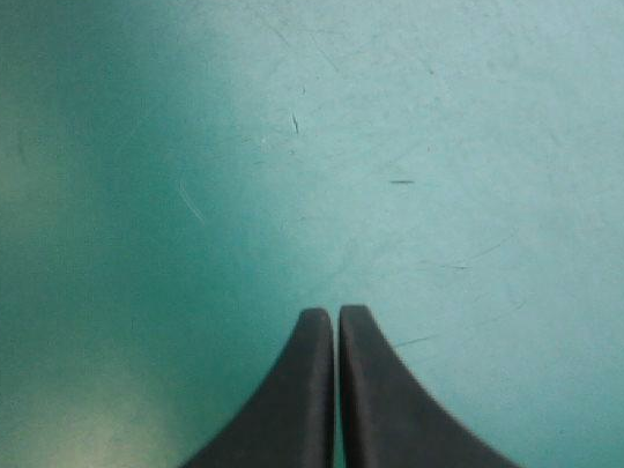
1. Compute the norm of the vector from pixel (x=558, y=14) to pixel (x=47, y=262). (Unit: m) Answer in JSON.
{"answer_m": 0.229}
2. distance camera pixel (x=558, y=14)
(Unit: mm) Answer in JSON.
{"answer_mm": 234}
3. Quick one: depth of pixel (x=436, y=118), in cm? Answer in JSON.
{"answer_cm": 22.7}
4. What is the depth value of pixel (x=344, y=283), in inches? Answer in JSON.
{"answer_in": 8.6}
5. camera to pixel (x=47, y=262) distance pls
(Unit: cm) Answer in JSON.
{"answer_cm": 22.3}
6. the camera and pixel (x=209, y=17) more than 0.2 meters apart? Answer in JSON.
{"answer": true}
